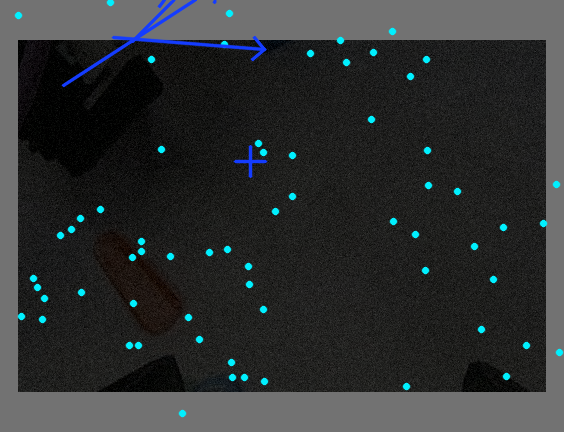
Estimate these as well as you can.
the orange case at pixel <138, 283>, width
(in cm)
2.7 cm
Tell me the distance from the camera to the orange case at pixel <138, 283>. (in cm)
38.1 cm
